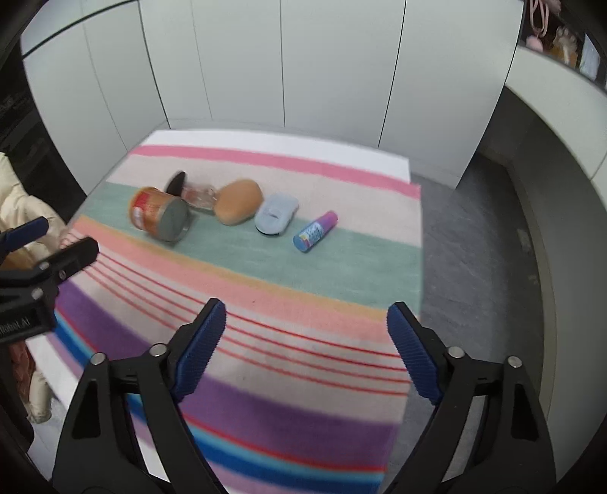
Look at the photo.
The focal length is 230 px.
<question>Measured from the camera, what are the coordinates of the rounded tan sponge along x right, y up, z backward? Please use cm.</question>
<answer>(-7.5, 4.9, -27.1)</answer>
